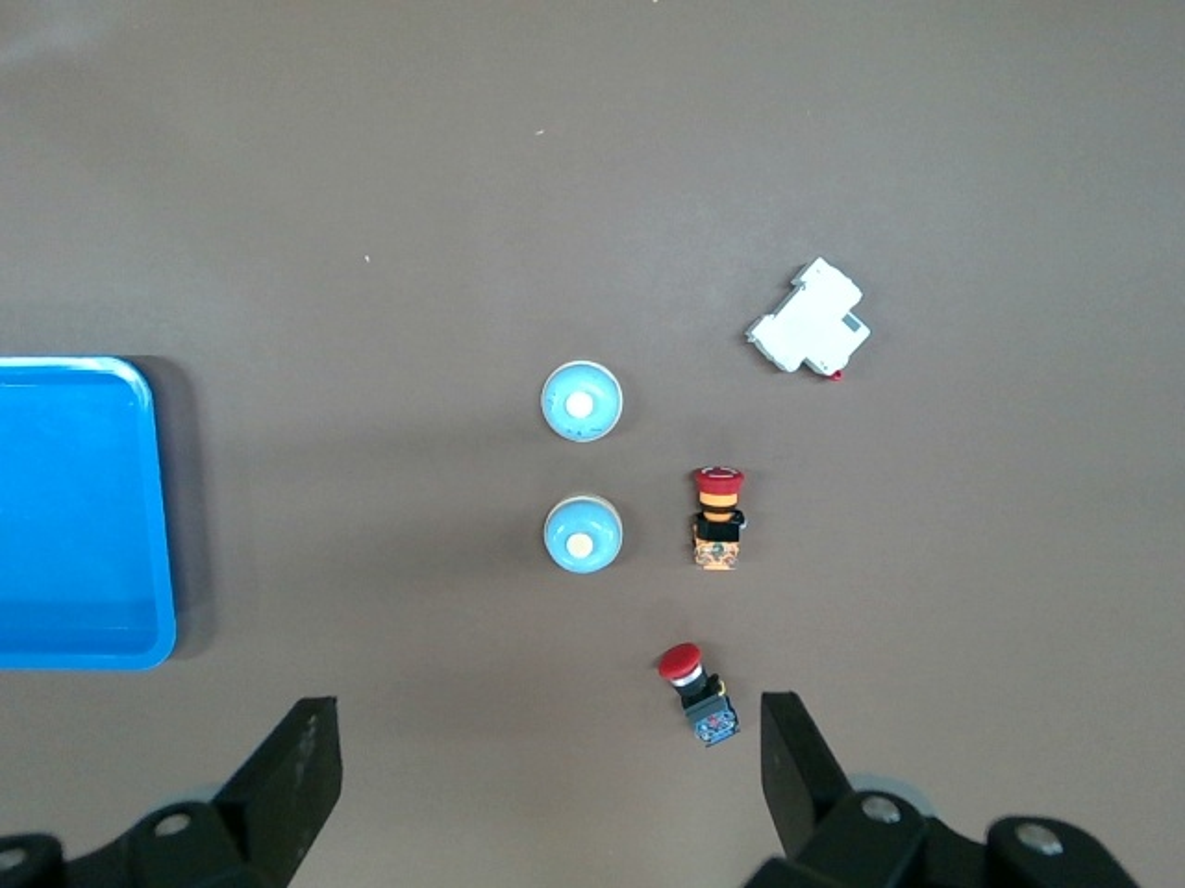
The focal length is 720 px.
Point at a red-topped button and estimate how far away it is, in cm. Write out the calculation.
Position in the image: (680, 661)
Edge pixels: (660, 671), (700, 651)
Span in the image = √((700 - 660)² + (671 - 651)²) = 45 px
Real span ≈ 3.6 cm
Depth = focal length × real span / span in the image = 720 × 3.6 / 45 = 57.6 cm
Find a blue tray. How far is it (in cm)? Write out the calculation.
Position in the image: (84, 550)
Edge pixels: (87, 357), (87, 668)
Span in the image = 668 - 357 = 311 px
Real span ≈ 26.2 cm
Depth = focal length × real span / span in the image = 720 × 26.2 / 311 = 60.7 cm
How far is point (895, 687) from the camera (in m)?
0.60
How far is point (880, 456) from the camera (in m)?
0.57
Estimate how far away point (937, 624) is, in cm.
58.8
